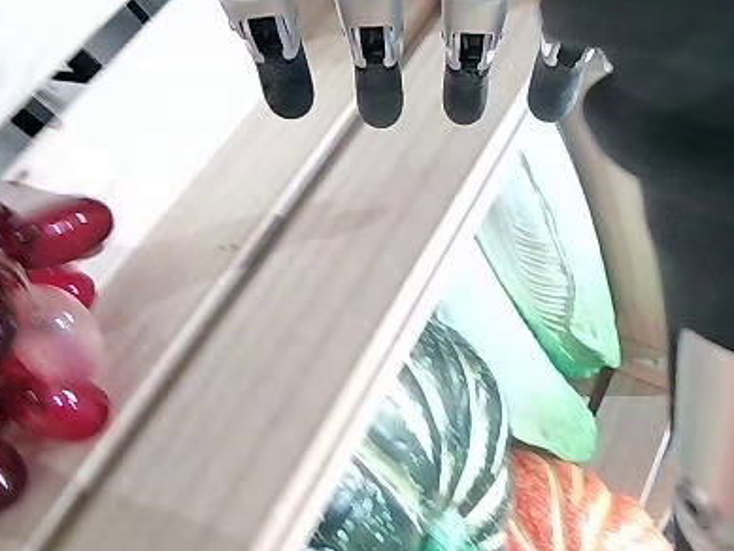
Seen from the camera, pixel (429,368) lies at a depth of 27.9 cm.
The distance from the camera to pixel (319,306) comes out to 21.0 cm.
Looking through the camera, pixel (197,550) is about 18.2 cm away.
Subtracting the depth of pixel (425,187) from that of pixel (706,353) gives -14.9 cm.
